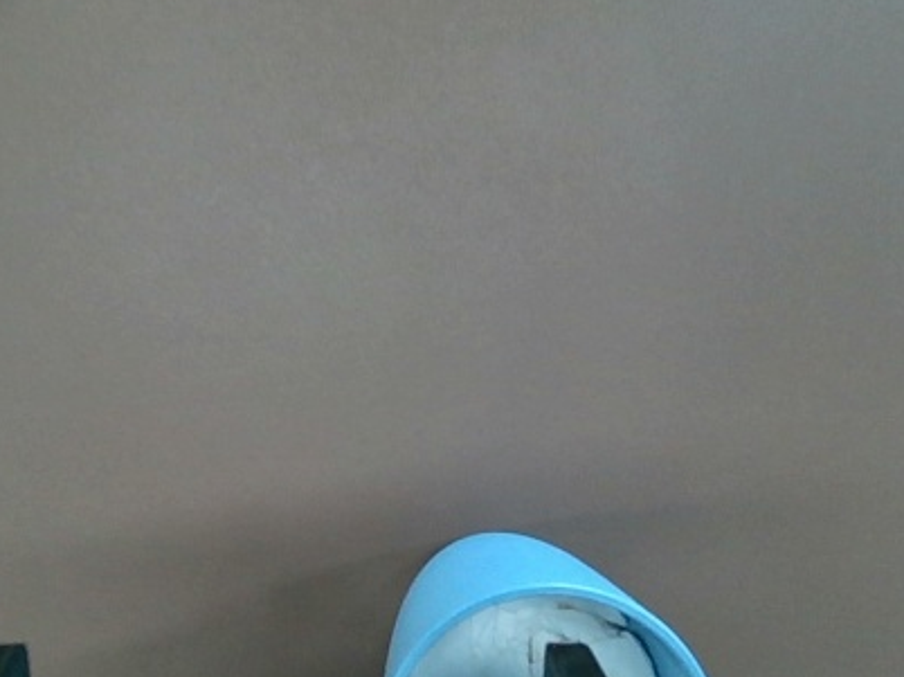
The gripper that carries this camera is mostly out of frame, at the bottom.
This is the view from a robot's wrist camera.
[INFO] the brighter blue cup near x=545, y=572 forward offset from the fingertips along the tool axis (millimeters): 54
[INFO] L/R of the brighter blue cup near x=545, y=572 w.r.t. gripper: right
